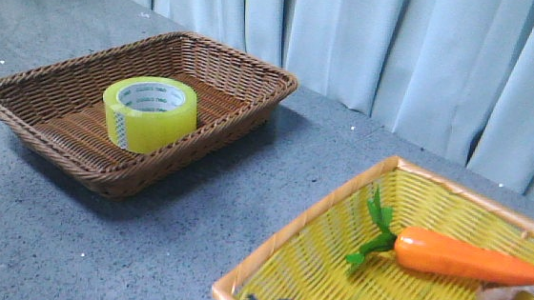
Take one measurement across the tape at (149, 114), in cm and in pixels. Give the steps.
Physical span ≈ 10.5 cm
Edge pixels: (106, 119), (195, 107)
Span in pixels = √((195 - 106)² + (119 - 107)²) = 90 px
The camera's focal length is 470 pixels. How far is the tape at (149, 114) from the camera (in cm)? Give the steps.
Distance from the camera = focal length · physical span / span in pixels = 470 · 10.5 / 90 = 54.8 cm
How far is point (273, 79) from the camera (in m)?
0.656
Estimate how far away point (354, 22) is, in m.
0.659
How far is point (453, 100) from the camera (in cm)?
58.8
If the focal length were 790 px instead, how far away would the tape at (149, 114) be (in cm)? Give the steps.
Distance from the camera = focal length · physical span / span in pixels = 790 · 10.5 / 90 = 92.2 cm
